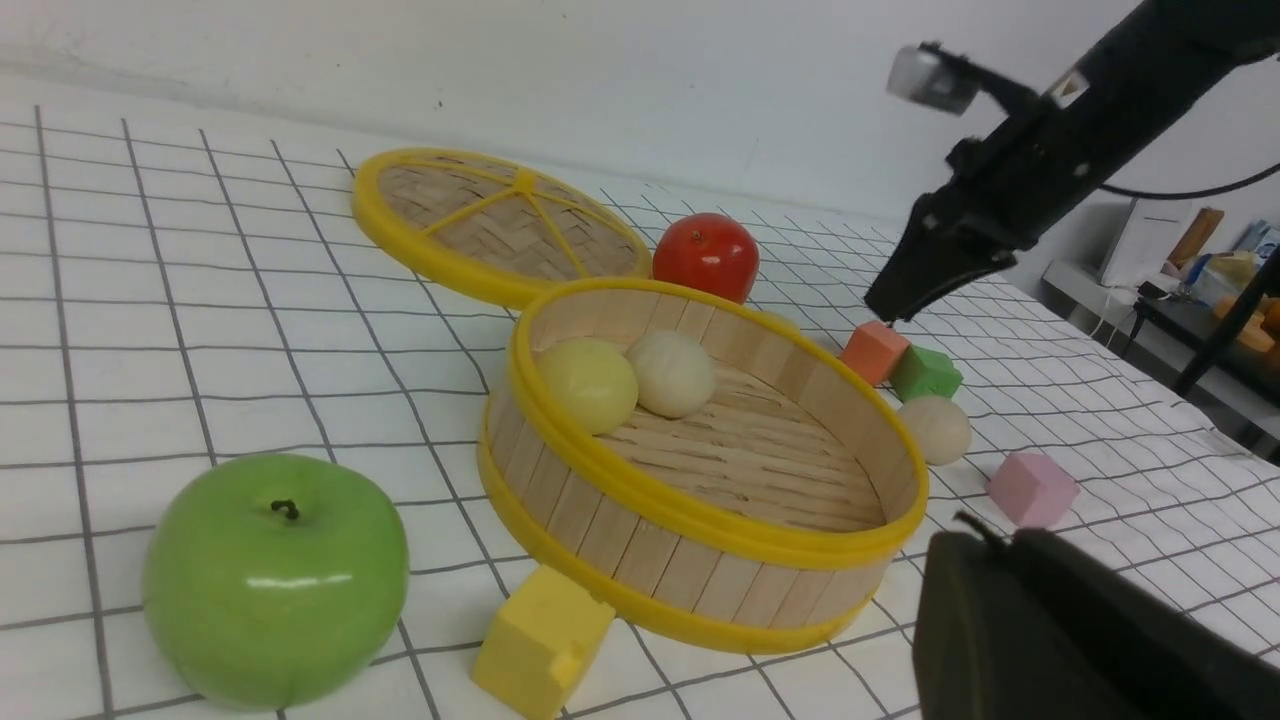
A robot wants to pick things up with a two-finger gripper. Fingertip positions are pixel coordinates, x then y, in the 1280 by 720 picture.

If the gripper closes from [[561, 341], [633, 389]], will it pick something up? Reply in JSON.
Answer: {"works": false, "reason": "too_narrow"}

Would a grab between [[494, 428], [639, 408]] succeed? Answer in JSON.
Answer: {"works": true}

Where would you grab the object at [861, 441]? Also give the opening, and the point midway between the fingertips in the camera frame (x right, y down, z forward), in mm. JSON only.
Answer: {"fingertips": [[481, 367], [646, 415]], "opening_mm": 85, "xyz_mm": [-39, 10, 444]}

